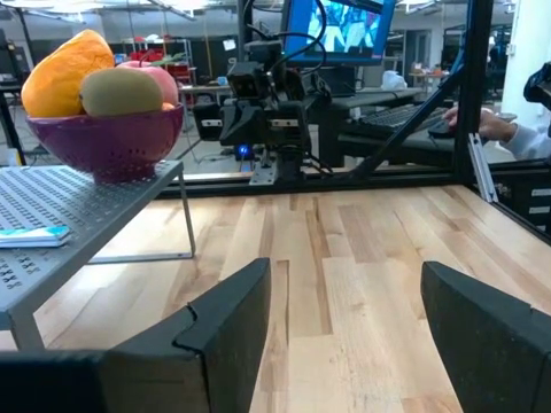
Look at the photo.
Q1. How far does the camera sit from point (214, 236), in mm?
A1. 436

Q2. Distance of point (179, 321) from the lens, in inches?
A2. 2.8

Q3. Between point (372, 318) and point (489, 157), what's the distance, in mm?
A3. 415

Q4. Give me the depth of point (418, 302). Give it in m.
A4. 0.302

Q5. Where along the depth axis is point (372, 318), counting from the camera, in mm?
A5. 293

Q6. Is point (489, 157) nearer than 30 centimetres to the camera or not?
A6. No.

